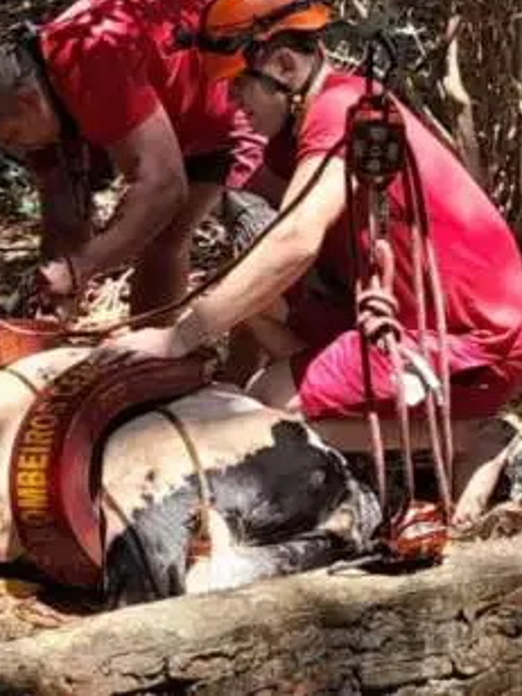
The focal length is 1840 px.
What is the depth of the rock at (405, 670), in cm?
393.8
